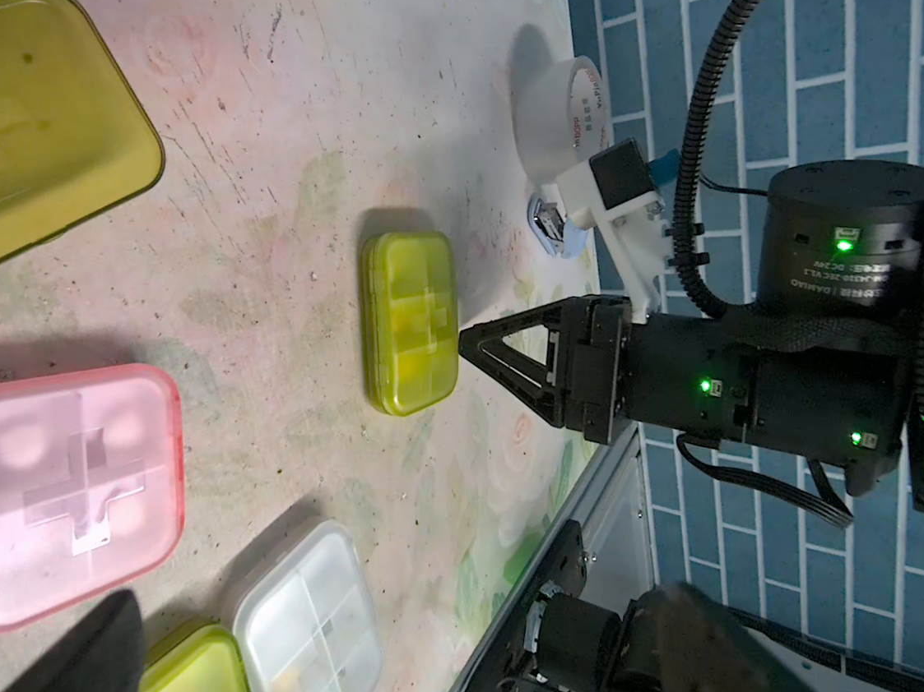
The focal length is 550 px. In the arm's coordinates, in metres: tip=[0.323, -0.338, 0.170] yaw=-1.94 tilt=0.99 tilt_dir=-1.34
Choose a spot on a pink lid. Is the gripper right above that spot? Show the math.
Pink lid: pixel (59, 449)
Spot straight below the gripper: (71, 455)
Gap right in the picture ≈ -0.003 m
Gap up in the picture ≈ 0.002 m
Picture right, in the arm's axes = (cos(yaw), sin(yaw)) = (cos(-1.94), sin(-1.94)) = (-0.361, -0.933)
Picture up, in the arm's axes = (-sin(yaw), cos(yaw)) = (0.933, -0.361)
Move = gap right × picture right + gap up × picture up = -0.003 × (-0.361, -0.933) + 0.002 × (0.933, -0.361) = (0.003, 0.002) m
Goal = tip + move = (0.323, -0.338) + (0.003, 0.002) = (0.326, -0.336) m
Length of the move = √(0.003² + 0.002²) = 0.004 m
Lined up (within 0.02 m)? 0.004 < 0.02, so yes
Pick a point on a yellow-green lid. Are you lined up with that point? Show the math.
Yellow-green lid: pixel (410, 281)
Spot straight below the gripper: (71, 455)
Gap right in the picture ≈ 0.176 m
Gap up in the picture ≈ 0.055 m
Picture right, in the arm's axes = (cos(yaw), sin(yaw)) = (cos(-1.94), sin(-1.94)) = (-0.361, -0.933)
Picture up, in the arm's axes = (-sin(yaw), cos(yaw)) = (0.933, -0.361)
Move = gap right × picture right + gap up × picture up = 0.176 × (-0.361, -0.933) + 0.055 × (0.933, -0.361) = (-0.012, -0.184) m
Goal = tip + move = (0.323, -0.338) + (-0.012, -0.184) = (0.311, -0.522) m
Length of the move = √((-0.012)² + (-0.184)²) = 0.184 m
Lined up (within 0.02 m)? 0.184 ≥ 0.02, so no
